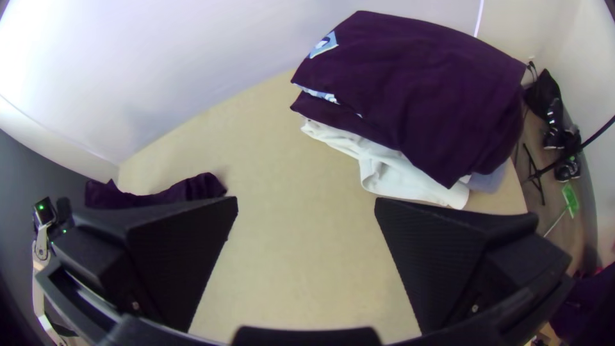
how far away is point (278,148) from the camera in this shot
425 millimetres

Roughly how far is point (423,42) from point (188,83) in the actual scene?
641 millimetres

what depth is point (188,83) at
599 millimetres

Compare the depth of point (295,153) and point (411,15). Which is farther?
point (411,15)

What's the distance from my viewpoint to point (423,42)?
241 millimetres

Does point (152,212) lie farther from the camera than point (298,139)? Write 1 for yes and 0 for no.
0

